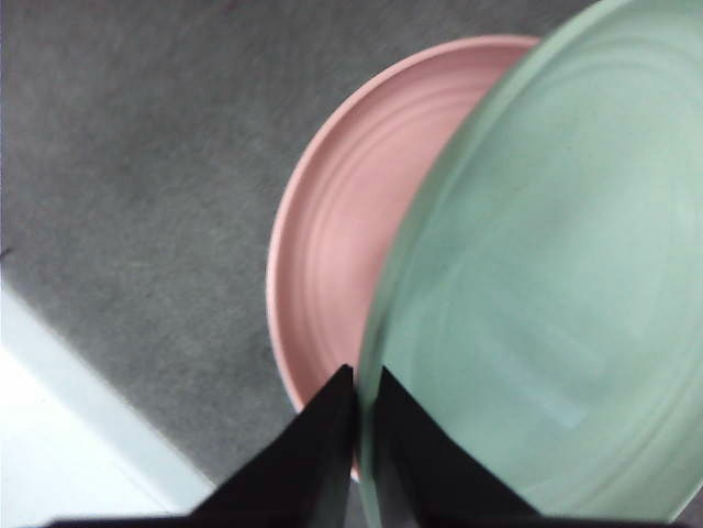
### camera-to-point x=69, y=161 minus camera-to-point x=586, y=138? Tell me briefly.
Around 7.0 centimeters deeper.

### Quick one: depth of point x=263, y=136? Tell me briefly.
21.6 centimeters.

### Tell me how far into the scene point x=141, y=338 sits, measured from the camera. Tell me briefly.
The camera is 20.8 centimeters from point x=141, y=338.

### Relative to the camera, is point x=303, y=179 farther off than point x=517, y=468? (yes/no)
yes

### How far off is point x=413, y=329 from whoever took this picture? Tell me briefly.
About 12.4 centimeters from the camera.

### Calculate the distance from point x=263, y=136 to point x=303, y=179. Tell me briefly.
~3.6 centimeters

